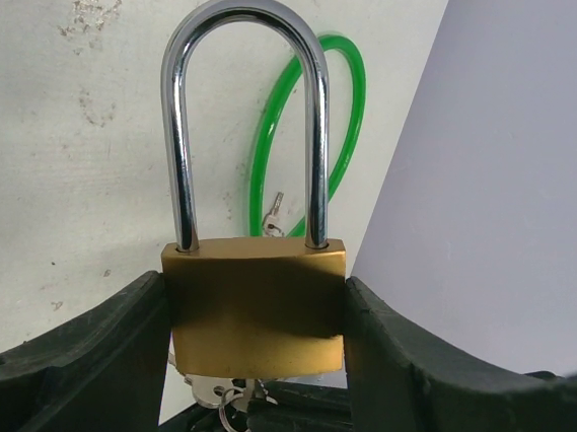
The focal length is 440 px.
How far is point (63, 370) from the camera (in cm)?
6.9
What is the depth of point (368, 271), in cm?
76.4
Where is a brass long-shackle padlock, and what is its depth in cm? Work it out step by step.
Pixel: (256, 331)
Opposite edges: (170, 187), (327, 187)
Apparent size = 327 - 170 = 157 px
Real size: about 4.7 cm
Depth = focal length * real size / apparent size = 440 * 4.7 / 157 = 13.2 cm
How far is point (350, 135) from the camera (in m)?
0.502
